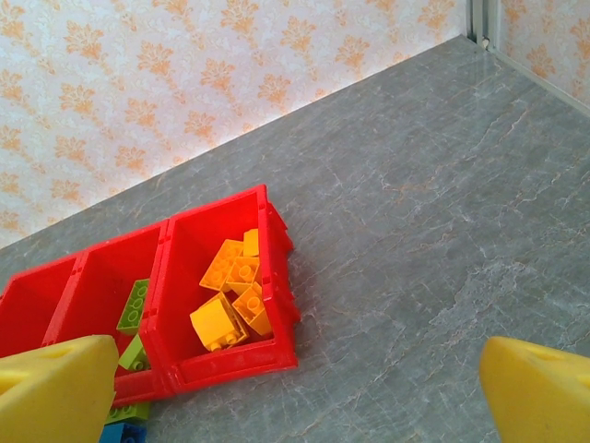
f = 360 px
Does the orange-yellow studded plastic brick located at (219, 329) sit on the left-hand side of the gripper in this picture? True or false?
True
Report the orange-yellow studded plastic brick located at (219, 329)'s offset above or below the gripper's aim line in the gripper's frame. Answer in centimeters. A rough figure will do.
Down by 16 centimeters
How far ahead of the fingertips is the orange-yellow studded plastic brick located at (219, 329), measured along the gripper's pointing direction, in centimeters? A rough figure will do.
18 centimeters
